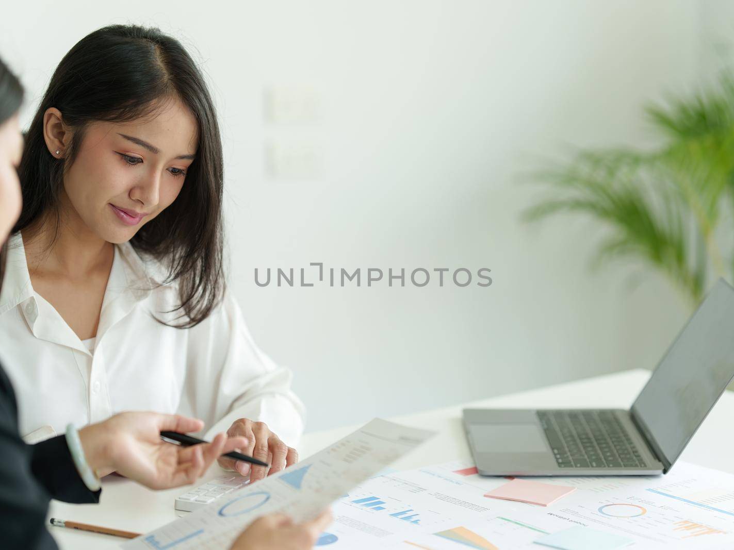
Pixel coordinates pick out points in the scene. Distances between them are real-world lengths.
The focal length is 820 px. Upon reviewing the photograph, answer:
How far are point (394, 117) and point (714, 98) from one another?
3.52 ft

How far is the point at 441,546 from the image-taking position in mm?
985

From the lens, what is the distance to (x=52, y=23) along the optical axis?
2.10 metres

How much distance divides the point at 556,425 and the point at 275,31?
1.51 m

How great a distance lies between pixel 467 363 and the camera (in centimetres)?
301

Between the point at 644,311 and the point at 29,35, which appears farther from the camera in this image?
the point at 644,311

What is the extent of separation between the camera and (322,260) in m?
2.64

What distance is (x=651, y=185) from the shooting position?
317 cm

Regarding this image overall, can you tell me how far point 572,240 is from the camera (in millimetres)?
3150

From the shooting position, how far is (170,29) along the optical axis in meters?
2.24

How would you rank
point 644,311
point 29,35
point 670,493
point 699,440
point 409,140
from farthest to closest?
point 644,311 → point 409,140 → point 29,35 → point 699,440 → point 670,493

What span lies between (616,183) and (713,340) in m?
1.80

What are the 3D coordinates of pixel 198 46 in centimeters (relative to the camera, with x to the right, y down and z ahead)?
(-47, -64, 229)

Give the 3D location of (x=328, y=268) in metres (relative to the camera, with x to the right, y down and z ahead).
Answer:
(-0.12, -0.02, 2.66)

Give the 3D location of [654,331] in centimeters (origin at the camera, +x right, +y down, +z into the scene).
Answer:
(119, 23, 337)

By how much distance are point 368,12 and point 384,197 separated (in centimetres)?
59

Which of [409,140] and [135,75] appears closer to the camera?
[135,75]

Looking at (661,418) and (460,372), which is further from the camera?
(460,372)

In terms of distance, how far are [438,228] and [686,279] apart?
0.91 meters

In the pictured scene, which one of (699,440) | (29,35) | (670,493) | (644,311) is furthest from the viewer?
(644,311)

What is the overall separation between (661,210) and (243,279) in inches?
67.3

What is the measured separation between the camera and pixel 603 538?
3.31ft

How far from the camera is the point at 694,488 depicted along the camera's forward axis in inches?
47.0
